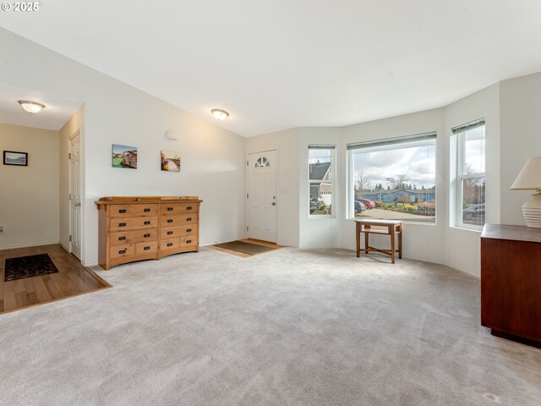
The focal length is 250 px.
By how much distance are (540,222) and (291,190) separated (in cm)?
369

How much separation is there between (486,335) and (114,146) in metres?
5.12

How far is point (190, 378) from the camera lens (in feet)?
4.87

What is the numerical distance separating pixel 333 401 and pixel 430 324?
132 cm

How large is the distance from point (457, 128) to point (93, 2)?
4.95m

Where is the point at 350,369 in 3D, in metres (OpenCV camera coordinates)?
(0.50, 1.05, 1.57)

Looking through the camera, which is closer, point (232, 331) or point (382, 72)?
point (232, 331)

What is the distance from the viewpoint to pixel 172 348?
1.78 metres

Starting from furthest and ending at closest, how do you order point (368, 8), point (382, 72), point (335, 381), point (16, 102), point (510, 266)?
1. point (16, 102)
2. point (382, 72)
3. point (368, 8)
4. point (510, 266)
5. point (335, 381)

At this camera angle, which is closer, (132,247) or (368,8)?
(368,8)

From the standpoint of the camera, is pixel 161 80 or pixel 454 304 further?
pixel 161 80

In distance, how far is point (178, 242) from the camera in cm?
445

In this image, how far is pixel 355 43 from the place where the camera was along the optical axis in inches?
107

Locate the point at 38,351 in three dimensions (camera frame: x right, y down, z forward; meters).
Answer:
(-1.62, 1.03, 1.74)

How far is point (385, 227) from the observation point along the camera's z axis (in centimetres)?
451

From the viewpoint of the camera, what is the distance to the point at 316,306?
2.47m

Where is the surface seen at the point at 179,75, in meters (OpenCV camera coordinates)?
(-1.39, -1.95, 3.82)

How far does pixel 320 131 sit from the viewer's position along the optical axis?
5.22 m

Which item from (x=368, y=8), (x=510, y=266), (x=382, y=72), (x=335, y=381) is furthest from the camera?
(x=382, y=72)

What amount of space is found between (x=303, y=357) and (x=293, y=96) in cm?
363

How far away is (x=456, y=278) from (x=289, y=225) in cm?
298

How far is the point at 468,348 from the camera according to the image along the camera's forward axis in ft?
5.89

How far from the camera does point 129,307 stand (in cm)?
243
